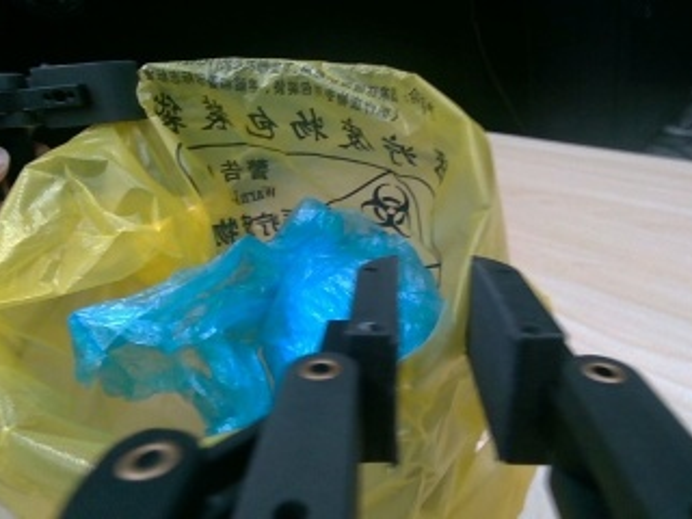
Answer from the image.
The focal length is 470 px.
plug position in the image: can't see any plug
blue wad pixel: column 256, row 303
